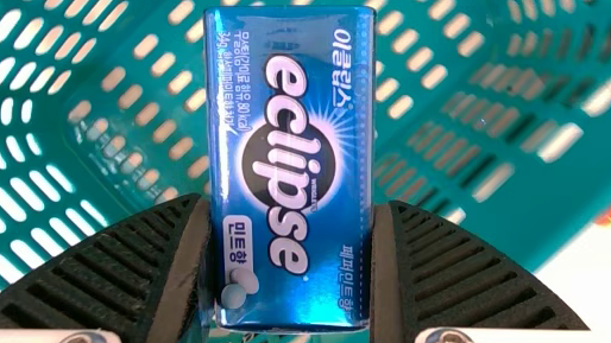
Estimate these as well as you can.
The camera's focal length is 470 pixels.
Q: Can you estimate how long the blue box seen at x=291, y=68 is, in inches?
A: That's around 3 in.
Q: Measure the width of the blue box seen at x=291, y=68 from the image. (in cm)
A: Close to 4 cm.
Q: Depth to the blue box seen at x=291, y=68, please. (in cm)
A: The camera is 10 cm from the blue box seen at x=291, y=68.
